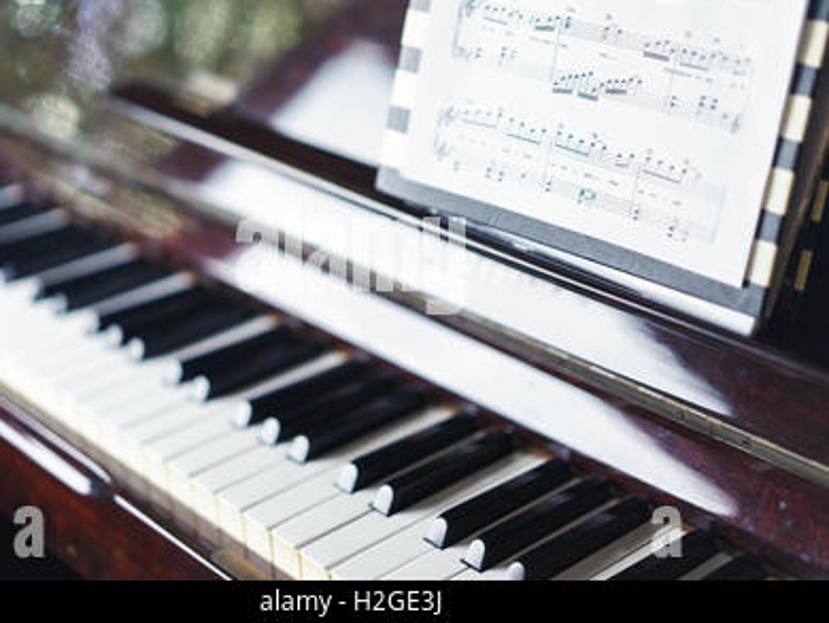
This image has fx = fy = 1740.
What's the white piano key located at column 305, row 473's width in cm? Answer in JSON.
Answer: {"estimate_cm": 2.6}
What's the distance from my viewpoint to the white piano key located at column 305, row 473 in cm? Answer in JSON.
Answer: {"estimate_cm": 90.4}
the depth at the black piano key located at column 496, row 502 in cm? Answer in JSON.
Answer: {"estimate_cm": 86.5}
